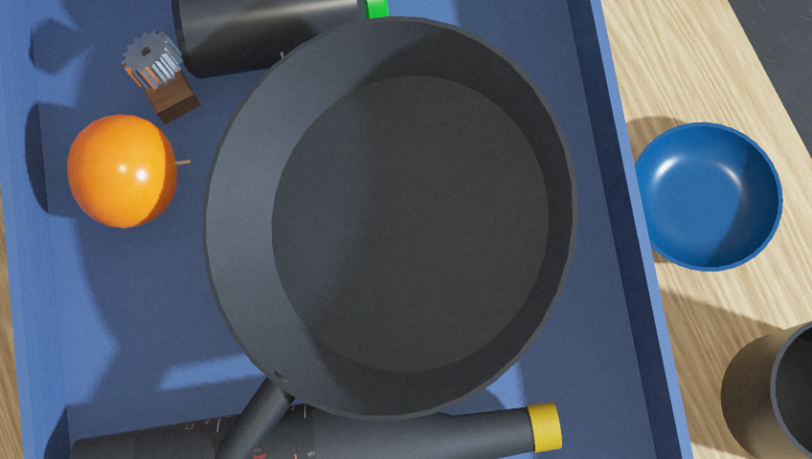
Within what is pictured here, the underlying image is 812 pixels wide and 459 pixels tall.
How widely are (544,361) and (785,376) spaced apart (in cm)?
16.3

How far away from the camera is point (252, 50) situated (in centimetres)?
73.3

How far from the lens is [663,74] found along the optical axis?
0.788 meters

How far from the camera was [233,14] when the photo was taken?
721mm

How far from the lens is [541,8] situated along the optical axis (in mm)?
795

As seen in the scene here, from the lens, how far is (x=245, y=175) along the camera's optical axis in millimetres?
704

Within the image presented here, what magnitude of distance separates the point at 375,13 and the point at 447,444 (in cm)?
28.5

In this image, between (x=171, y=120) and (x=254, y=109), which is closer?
(x=254, y=109)

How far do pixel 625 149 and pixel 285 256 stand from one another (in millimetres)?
229

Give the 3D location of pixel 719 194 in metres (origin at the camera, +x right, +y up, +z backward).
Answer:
(0.219, 0.024, -0.766)

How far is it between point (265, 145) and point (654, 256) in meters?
0.278

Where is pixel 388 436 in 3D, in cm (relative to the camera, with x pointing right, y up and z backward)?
(-1.1, -12.6, -66.5)

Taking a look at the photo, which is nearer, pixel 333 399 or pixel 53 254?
pixel 333 399

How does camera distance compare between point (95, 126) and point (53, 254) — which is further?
point (53, 254)

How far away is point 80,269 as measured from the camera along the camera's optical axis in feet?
2.490

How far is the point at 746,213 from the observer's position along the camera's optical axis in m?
0.761

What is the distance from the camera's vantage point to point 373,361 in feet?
2.239
